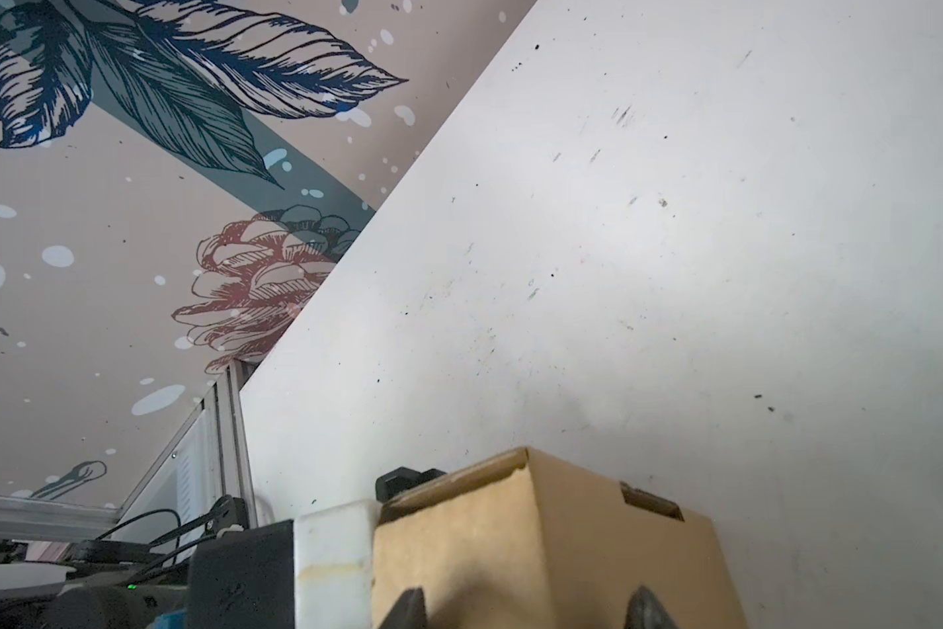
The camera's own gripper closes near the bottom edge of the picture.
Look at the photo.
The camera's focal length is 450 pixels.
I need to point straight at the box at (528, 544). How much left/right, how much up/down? 0 mm left and 13 mm up should do it.
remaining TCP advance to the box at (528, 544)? The box at (528, 544): 5 mm.
